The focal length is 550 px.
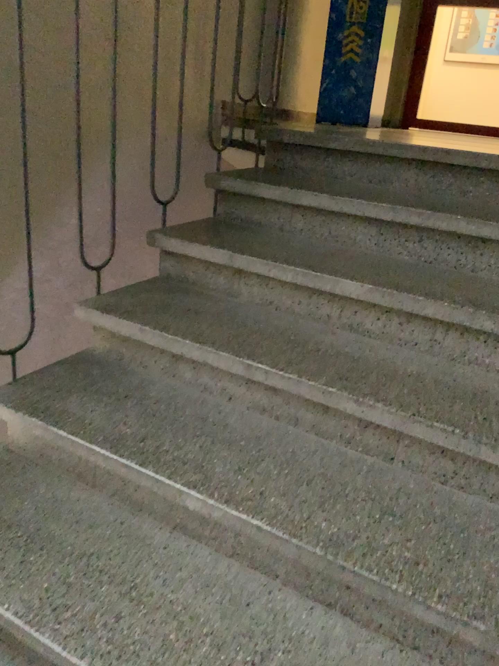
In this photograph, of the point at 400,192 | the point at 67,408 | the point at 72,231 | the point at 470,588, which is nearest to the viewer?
the point at 470,588

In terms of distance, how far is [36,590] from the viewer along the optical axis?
106 cm

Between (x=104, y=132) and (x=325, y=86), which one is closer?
(x=104, y=132)

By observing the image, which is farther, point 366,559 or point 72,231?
point 72,231

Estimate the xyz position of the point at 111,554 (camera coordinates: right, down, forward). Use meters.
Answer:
(-0.29, 0.48, 1.16)

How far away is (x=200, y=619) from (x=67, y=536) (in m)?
0.35

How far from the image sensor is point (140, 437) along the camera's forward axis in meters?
1.28

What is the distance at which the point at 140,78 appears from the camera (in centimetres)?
217

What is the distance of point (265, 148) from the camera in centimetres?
215

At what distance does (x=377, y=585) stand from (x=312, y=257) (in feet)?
3.26

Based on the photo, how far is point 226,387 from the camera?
1.43 metres

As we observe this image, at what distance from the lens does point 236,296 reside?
1694mm

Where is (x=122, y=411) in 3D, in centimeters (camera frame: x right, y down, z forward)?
(-31, 21, 137)

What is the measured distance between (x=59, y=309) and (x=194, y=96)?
55.6 inches

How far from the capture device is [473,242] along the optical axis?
1595 mm

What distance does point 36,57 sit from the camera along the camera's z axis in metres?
1.67

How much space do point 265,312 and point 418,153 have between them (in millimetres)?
795

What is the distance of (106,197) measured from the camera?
6.98ft

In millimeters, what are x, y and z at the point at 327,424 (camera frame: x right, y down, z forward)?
(186, 232, 1307)

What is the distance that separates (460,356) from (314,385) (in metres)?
0.40

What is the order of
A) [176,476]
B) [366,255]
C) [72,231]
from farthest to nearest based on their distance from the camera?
[72,231], [366,255], [176,476]

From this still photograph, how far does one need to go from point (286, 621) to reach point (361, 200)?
4.01 ft

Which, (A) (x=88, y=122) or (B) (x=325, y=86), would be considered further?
(B) (x=325, y=86)
